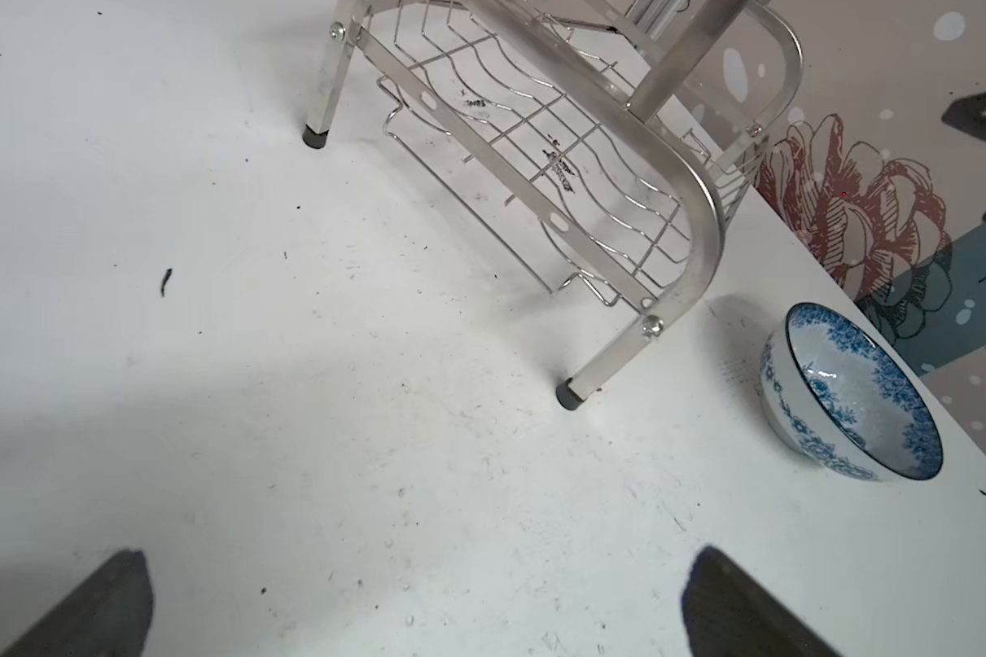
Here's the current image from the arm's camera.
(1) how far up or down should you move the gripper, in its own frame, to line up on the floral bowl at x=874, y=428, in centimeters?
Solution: down: 18.6
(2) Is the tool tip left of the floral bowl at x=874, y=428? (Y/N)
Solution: Y
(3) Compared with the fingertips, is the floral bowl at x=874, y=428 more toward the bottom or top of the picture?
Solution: top
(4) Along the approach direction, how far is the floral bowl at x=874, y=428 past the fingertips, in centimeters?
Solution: 23.1
